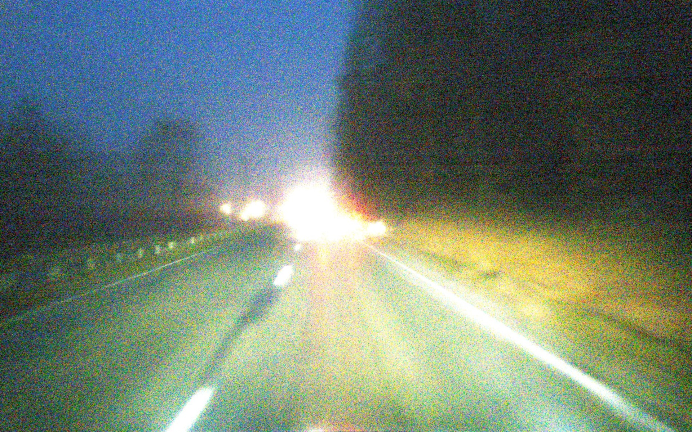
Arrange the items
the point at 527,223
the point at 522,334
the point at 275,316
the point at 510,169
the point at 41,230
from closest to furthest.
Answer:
the point at 522,334 < the point at 275,316 < the point at 527,223 < the point at 510,169 < the point at 41,230

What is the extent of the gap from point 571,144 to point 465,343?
10.8 metres

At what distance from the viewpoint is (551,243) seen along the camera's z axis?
14288 millimetres

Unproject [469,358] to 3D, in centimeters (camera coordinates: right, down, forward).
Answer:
(134, 159, 662)

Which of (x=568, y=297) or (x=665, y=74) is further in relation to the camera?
(x=665, y=74)

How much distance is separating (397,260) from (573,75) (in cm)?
795

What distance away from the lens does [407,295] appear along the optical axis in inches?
467

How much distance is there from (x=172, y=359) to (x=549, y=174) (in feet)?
52.2

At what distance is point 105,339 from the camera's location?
24.7ft

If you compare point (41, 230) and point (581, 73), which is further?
point (41, 230)

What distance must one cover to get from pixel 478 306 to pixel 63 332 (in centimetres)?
647

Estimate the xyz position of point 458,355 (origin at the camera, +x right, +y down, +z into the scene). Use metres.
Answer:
(1.25, 1.59, 6.80)

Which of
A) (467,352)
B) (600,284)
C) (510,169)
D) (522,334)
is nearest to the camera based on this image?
(467,352)

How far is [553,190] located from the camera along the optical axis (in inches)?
741

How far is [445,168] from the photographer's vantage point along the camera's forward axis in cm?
3216

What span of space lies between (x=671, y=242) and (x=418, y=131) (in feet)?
87.3

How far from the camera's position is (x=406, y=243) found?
2877cm

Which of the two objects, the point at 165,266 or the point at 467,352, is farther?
the point at 165,266

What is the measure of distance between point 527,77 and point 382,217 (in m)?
17.0

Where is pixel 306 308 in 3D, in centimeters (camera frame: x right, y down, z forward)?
(-77, 156, 988)

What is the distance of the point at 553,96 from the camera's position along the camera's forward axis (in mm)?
16383

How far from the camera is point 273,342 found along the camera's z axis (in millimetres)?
7436

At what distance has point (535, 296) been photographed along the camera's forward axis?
1012cm
